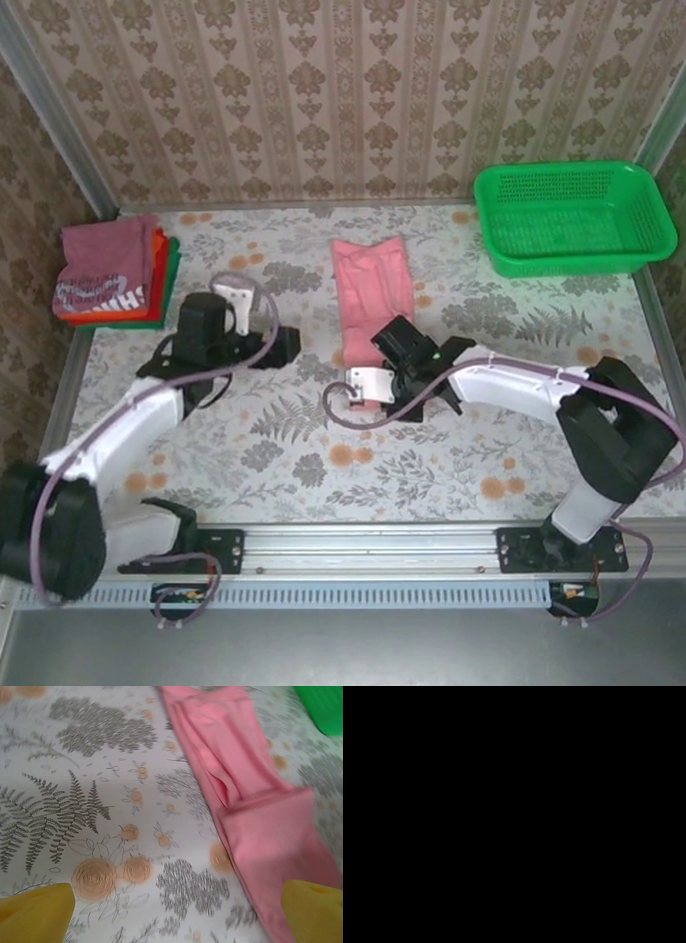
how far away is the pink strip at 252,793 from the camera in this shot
11.1 in.
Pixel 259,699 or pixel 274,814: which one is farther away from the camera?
Pixel 259,699.
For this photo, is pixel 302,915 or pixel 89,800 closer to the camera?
Pixel 302,915.
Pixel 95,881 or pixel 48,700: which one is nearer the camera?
Pixel 95,881.
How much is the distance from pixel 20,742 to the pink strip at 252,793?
11.0 in.
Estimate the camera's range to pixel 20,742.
8.7 in.
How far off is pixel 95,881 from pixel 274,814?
8.6 in.
